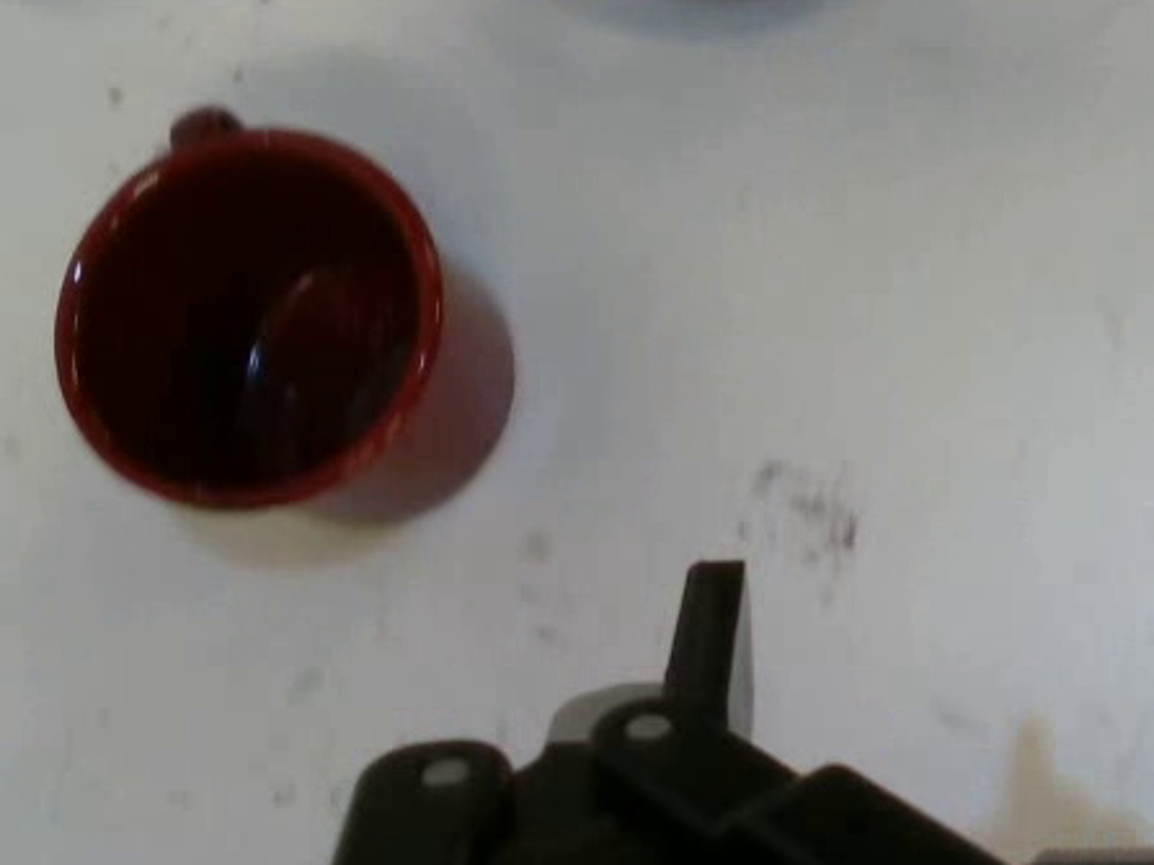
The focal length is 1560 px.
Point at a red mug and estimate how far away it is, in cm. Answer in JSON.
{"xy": [251, 298], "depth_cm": 46.4}
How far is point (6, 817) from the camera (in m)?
0.45
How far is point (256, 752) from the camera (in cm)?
44.8
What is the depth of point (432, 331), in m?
0.38
